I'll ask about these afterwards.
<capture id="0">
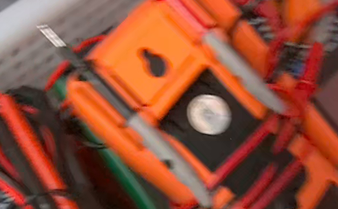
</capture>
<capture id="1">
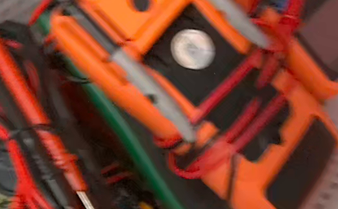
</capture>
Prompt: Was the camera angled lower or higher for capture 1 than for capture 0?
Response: Lower

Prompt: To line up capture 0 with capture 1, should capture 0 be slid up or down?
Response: Up

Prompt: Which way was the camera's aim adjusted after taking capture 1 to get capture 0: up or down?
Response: Up

